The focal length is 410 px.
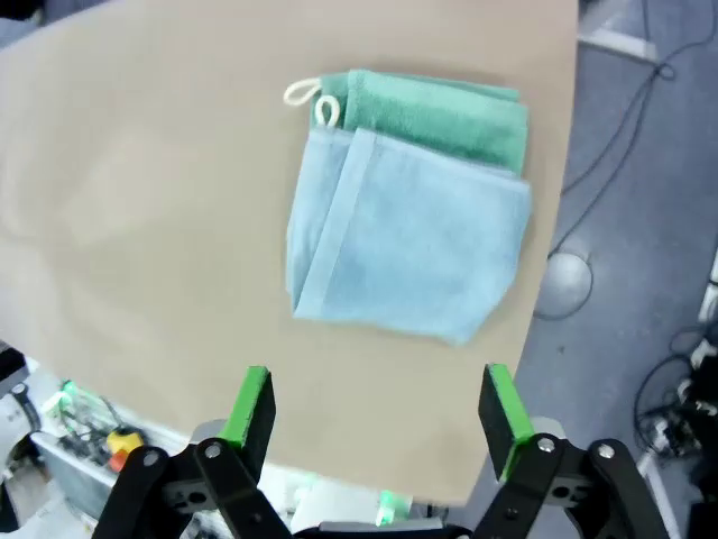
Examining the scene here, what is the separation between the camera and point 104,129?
40.8 centimetres

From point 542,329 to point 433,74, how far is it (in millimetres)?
1166

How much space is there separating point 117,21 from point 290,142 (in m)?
0.30

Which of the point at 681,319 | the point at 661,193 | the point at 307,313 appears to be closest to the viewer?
the point at 307,313

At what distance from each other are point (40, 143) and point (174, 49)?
290 mm

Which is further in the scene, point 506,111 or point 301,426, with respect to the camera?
point 301,426

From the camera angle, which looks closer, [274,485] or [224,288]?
[224,288]

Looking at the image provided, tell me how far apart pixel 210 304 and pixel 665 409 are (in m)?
1.64

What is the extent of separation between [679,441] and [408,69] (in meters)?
1.73

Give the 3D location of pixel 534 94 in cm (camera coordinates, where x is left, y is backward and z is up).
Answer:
(-14.6, -29.9, 15.6)

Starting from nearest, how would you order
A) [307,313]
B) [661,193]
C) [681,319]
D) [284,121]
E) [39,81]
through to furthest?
[307,313], [284,121], [39,81], [661,193], [681,319]

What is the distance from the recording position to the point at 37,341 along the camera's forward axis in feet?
1.94

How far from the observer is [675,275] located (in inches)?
43.15

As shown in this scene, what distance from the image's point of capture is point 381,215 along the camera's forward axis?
0.32 meters

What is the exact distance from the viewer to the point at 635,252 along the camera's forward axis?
111.9 centimetres

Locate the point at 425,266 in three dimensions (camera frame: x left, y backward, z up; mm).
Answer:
(-50, -314, 10)

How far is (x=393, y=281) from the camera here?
0.32 m

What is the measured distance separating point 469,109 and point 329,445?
0.40 m

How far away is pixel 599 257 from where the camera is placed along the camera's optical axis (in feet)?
3.80

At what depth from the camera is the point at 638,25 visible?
871mm

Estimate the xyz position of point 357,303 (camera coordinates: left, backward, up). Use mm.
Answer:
(3, -332, -20)

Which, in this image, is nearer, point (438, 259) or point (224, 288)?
point (438, 259)

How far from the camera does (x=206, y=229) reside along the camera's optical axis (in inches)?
16.34
